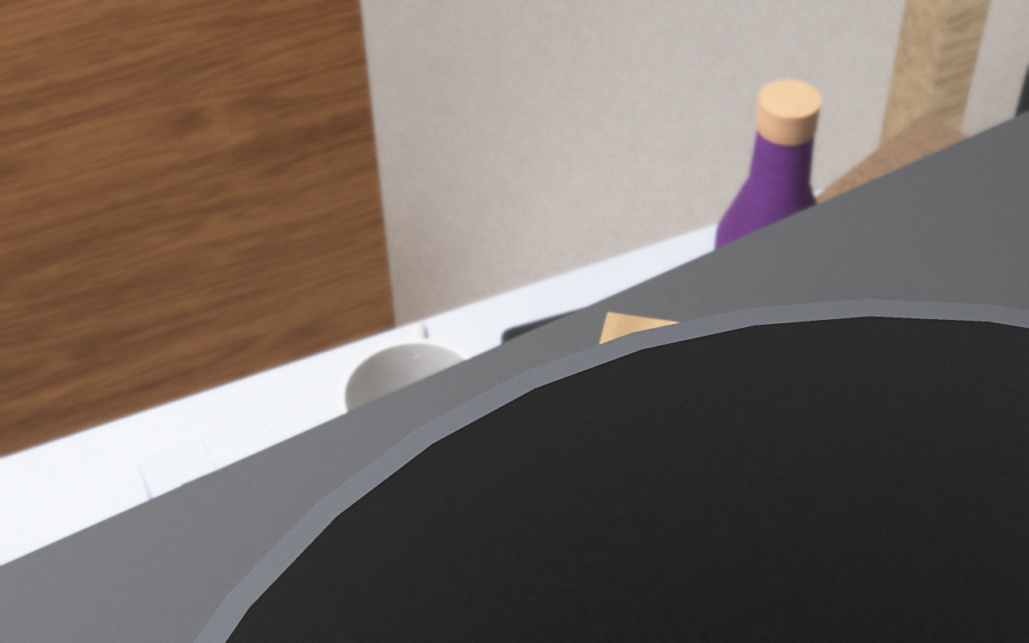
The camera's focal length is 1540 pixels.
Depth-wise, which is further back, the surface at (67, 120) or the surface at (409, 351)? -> surface at (67, 120)
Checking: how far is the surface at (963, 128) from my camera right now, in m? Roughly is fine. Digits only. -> 2.40
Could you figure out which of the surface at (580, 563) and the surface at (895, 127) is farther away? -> surface at (895, 127)
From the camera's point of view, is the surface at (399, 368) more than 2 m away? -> nope
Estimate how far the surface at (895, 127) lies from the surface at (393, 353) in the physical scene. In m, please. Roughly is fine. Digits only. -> 1.33
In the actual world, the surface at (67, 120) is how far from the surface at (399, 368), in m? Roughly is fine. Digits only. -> 0.68
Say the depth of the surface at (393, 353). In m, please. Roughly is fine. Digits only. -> 0.86
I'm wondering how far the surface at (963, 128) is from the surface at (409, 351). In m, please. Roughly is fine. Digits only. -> 1.74
